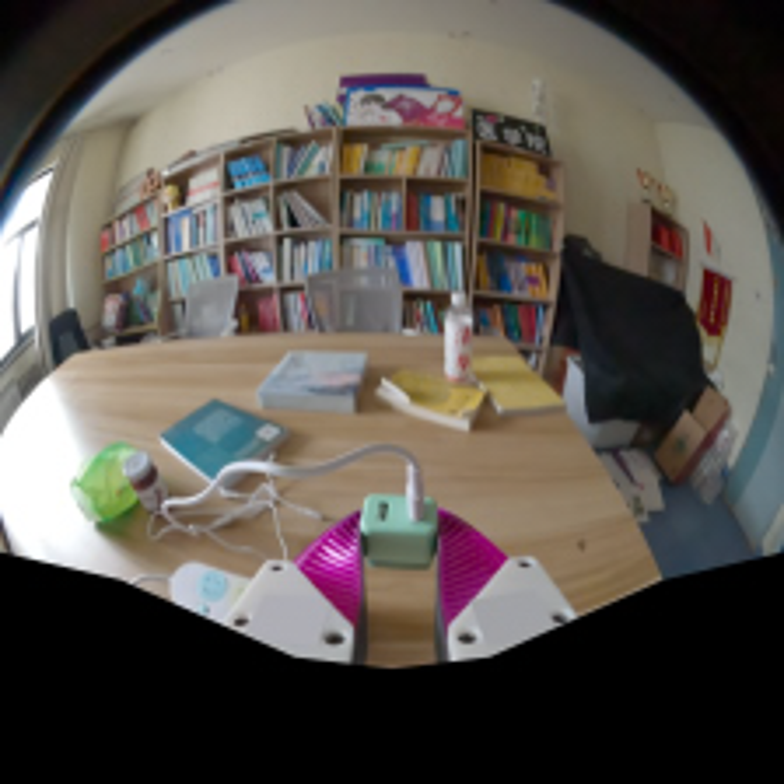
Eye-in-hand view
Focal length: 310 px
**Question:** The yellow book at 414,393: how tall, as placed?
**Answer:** 4.2 cm

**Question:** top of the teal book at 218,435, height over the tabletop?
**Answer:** 2.3 cm

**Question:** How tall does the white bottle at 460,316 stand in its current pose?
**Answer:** 20.3 cm

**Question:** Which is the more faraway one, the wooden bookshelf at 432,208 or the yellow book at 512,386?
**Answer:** the wooden bookshelf

